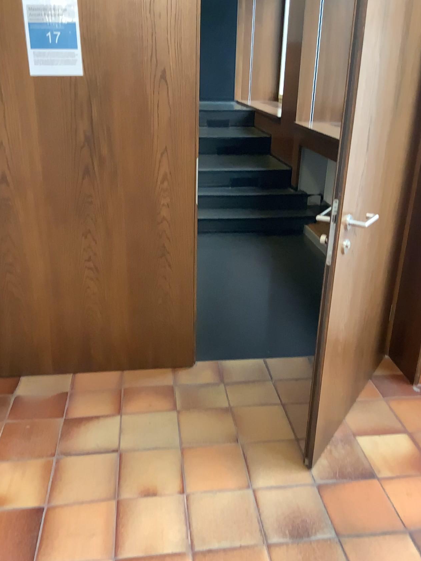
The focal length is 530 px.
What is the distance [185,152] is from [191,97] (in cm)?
24

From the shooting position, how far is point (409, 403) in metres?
2.55

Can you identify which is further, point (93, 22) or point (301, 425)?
point (301, 425)

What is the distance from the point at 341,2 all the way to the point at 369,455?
1.69 m

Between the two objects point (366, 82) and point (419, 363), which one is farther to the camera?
point (419, 363)

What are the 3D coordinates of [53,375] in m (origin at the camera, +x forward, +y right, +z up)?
(2.71, -0.79, -0.48)

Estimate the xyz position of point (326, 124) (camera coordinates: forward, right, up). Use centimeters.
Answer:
(163, 36, 48)

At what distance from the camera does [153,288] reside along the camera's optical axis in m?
2.64

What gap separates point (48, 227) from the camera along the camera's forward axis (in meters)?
2.46

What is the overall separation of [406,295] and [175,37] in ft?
5.32

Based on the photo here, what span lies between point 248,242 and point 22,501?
3.06m

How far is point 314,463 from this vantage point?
216 cm

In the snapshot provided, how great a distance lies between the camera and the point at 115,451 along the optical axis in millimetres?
2190

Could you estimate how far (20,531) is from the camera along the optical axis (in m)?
1.81

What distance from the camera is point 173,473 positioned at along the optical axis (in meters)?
2.08

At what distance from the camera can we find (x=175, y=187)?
2.45 meters

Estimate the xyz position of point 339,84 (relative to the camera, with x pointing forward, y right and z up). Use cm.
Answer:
(160, 39, 59)

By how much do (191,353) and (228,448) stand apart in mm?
685

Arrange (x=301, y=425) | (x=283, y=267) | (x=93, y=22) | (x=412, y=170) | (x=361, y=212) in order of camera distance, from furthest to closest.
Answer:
(x=283, y=267), (x=412, y=170), (x=301, y=425), (x=93, y=22), (x=361, y=212)

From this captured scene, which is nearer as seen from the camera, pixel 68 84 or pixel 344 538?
pixel 344 538

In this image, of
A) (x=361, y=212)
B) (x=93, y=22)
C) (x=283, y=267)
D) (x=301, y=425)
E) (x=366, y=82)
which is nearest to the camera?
(x=366, y=82)

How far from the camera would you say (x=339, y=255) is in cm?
181

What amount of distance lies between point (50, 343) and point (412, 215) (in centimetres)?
189
